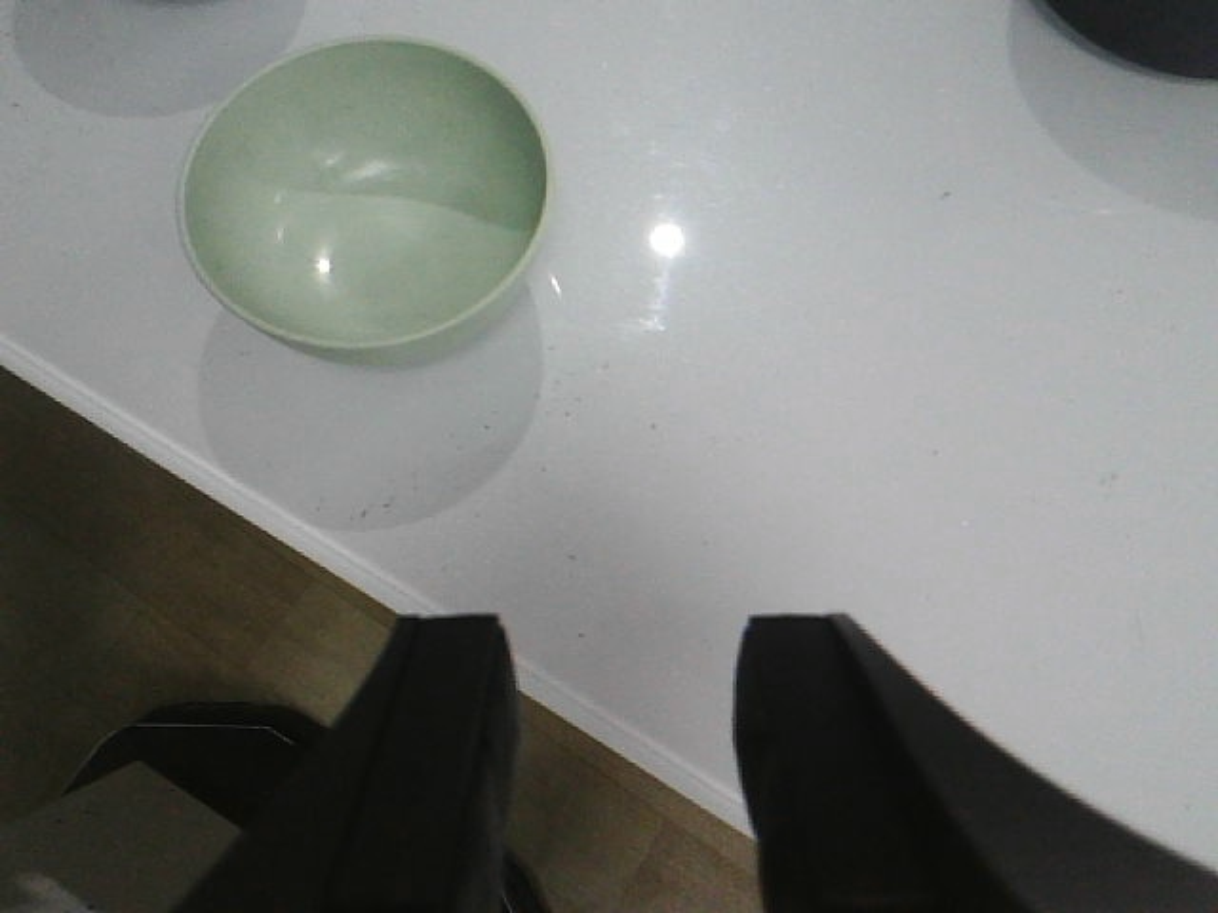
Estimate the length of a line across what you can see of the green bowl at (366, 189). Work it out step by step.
Physical size ≈ 12.6 cm
Edge pixels: (190, 156), (536, 233)
Apparent size = √((536 - 190)² + (233 - 156)²) = 354 px
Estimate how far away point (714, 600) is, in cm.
34.5
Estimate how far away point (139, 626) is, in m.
1.093
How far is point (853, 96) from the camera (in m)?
0.429
